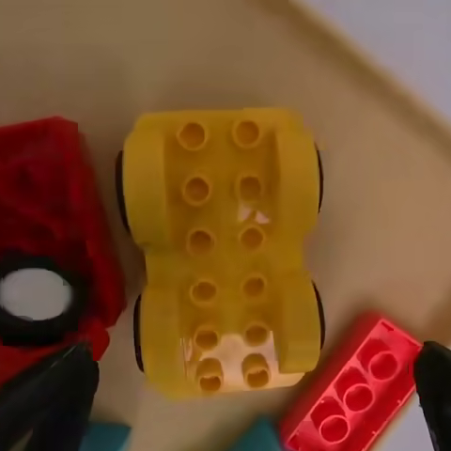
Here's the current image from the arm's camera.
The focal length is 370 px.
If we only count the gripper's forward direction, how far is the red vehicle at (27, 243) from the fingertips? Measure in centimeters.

approx. 2.7 cm

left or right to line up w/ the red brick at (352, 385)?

right

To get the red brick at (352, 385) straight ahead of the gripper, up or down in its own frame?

down

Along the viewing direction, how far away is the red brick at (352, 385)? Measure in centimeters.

approx. 14.4 cm

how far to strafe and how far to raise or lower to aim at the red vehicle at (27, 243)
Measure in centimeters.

left by 6.8 cm / up by 2.0 cm

